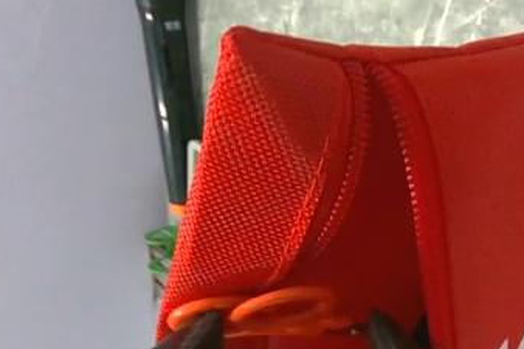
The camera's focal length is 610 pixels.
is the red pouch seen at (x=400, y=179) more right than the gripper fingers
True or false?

true

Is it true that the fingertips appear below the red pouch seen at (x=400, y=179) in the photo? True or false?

true

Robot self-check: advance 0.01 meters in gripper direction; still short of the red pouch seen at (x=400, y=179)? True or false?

true

